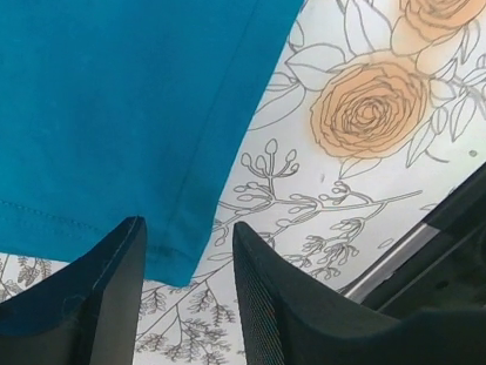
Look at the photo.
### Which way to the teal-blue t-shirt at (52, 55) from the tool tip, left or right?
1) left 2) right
1

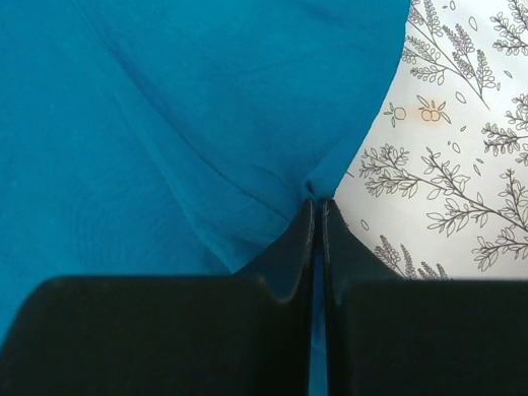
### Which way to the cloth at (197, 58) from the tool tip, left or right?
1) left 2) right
1

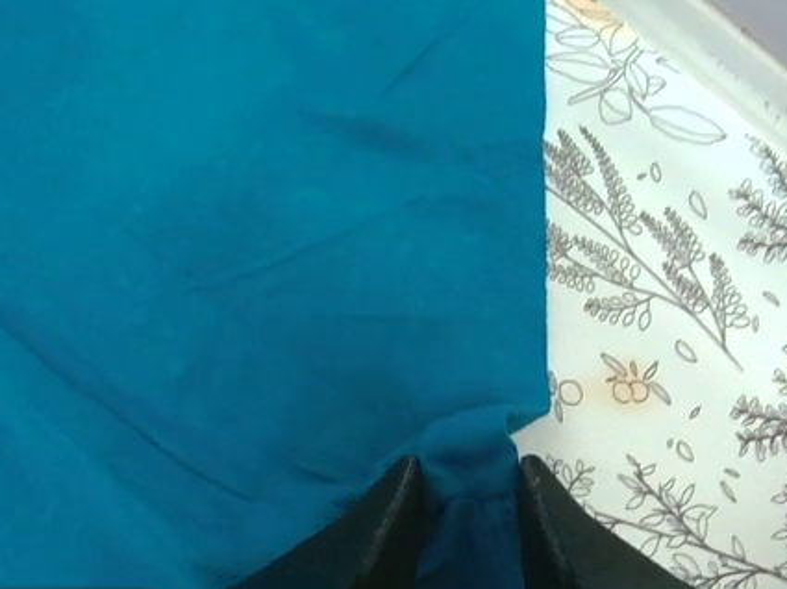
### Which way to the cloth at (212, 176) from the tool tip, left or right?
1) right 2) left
2

